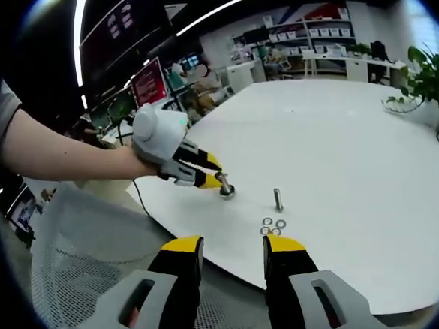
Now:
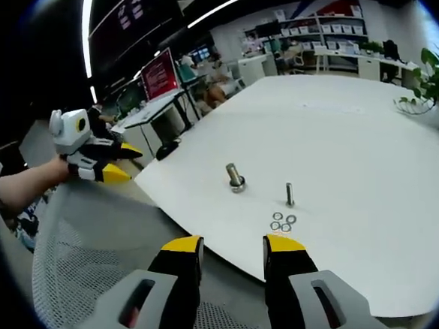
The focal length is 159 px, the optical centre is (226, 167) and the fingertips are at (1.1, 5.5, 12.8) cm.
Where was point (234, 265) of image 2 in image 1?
[229, 272]
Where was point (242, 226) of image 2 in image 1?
[232, 233]
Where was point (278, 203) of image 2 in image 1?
[267, 208]
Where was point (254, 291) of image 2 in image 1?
[249, 297]
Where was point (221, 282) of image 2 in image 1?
[216, 289]
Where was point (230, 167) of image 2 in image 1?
[218, 176]
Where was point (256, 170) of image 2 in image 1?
[245, 176]
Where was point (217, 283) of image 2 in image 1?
[213, 290]
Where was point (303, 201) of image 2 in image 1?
[292, 205]
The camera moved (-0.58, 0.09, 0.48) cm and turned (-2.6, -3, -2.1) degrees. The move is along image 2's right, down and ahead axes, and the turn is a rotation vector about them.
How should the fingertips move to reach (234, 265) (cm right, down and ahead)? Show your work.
Same point in image 1: (229, 272)
Lens distortion: too large to triangulate
Depth by eye ~ 22.9 cm
Right of the camera ~ 1.3 cm
Down from the camera ~ 16.4 cm
From the fingertips = (right, down, depth) - fingertips = (1.3, 16.4, 22.9) - (1.1, 5.5, 12.8) = (0.2, 10.9, 10.1) cm
Would closing now pinch that exact spot? no
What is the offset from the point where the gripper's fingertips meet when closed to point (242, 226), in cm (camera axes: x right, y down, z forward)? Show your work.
Same point in image 1: (232, 233)
Lens distortion: small
Corrected for the turn = (232, 233) rotated by (2.6, 3, 2.1) degrees = (238, 225)
Shift in x = 238 - 242 = -4 px, too small to triangulate
Depth by eye ~ 28.2 cm
Right of the camera ~ 2.9 cm
Down from the camera ~ 11.1 cm
From the fingertips = (right, down, depth) - fingertips = (2.9, 11.1, 28.2) - (1.1, 5.5, 12.8) = (1.8, 5.6, 15.4) cm
Would closing now pinch that exact spot? no
